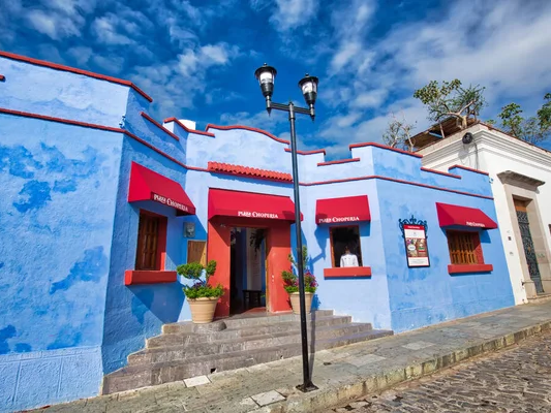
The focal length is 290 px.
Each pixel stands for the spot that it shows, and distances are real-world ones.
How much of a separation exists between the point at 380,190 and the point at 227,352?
576cm

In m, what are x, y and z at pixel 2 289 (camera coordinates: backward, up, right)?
(-4.20, -1.20, -3.93)

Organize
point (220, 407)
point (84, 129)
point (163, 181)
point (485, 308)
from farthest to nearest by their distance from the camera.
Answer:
point (485, 308) → point (163, 181) → point (84, 129) → point (220, 407)

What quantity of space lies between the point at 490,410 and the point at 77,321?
228 inches

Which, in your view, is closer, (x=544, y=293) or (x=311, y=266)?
(x=311, y=266)

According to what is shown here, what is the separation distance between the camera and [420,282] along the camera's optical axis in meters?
8.20

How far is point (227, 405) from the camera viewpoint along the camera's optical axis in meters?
3.74

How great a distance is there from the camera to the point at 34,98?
5036 millimetres

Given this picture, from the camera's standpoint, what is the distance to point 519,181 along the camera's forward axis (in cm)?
1224

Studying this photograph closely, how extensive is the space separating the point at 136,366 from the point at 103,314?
1.04m

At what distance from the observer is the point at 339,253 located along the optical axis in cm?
860

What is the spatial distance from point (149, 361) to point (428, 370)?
478 centimetres

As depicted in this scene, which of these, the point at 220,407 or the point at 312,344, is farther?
the point at 312,344

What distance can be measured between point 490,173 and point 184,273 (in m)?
11.8

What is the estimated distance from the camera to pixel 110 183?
523 centimetres

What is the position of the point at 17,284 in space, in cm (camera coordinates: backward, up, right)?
(-429, -115, -381)

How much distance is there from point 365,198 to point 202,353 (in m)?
5.61

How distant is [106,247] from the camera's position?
16.3ft

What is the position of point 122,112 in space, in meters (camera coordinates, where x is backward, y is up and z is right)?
(-5.68, 1.84, -2.98)

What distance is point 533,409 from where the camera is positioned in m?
3.50

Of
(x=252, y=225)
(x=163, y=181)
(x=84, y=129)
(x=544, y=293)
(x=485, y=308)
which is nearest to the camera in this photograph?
(x=84, y=129)

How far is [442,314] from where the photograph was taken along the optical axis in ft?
27.7

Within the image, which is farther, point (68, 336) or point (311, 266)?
point (311, 266)
